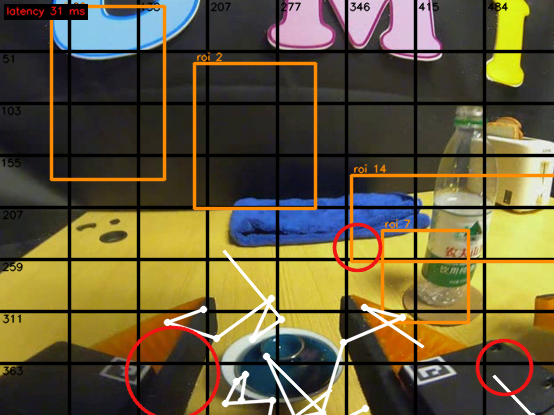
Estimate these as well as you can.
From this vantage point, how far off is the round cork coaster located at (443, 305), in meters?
0.259

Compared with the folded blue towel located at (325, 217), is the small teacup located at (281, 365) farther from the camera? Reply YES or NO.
NO

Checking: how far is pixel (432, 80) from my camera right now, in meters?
0.482

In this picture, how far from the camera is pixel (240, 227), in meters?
0.478

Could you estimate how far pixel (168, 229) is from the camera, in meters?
0.540

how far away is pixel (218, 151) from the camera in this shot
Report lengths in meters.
0.531

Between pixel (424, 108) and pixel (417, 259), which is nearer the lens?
pixel (417, 259)

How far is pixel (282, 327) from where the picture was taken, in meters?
0.276

